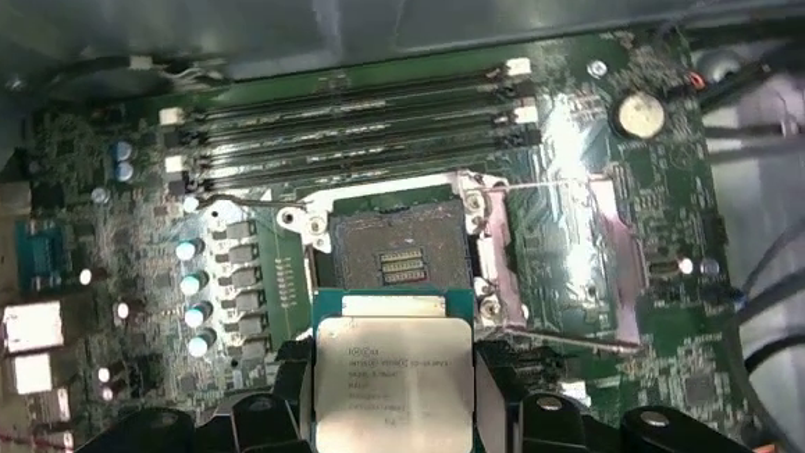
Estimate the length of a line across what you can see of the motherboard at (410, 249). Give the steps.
True size ~ 30.7 cm
Endpoints: (20, 275), (724, 229)
Size in pixels = sqrt((724 - 20)**2 + (275 - 229)**2) = 706 px
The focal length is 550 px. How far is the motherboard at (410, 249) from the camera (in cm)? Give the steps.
Distance from the camera = focal length * true size / size in pixels = 550 * 30.7 / 706 = 23.9 cm
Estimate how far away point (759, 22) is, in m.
0.263
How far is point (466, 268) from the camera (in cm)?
24.0
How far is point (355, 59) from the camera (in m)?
0.240
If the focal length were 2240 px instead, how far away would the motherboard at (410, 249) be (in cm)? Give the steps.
Distance from the camera = focal length * true size / size in pixels = 2240 * 30.7 / 706 = 97.4 cm
